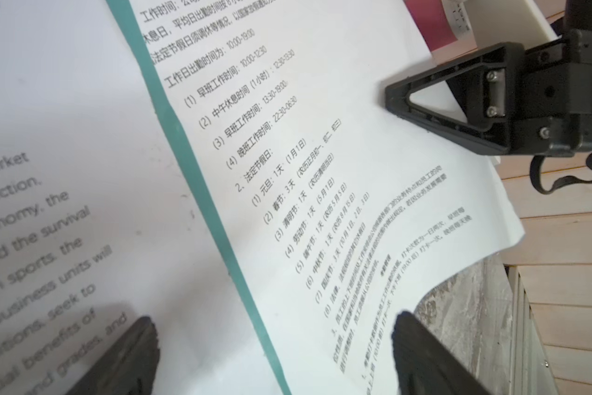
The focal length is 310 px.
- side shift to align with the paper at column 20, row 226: 64 mm to the left
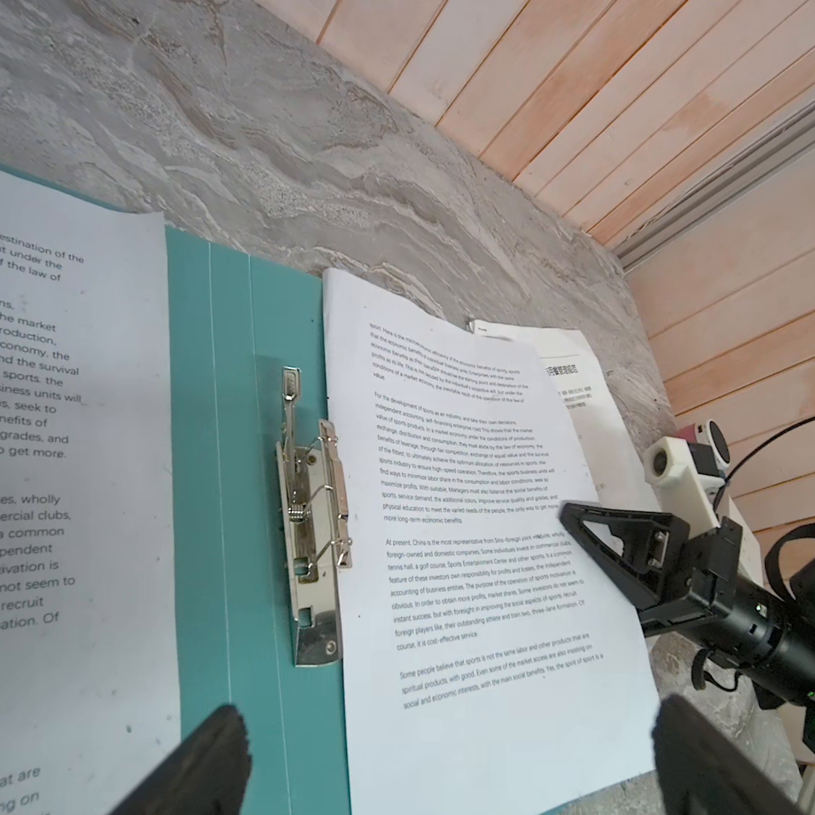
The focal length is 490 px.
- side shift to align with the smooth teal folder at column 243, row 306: 106 mm to the left
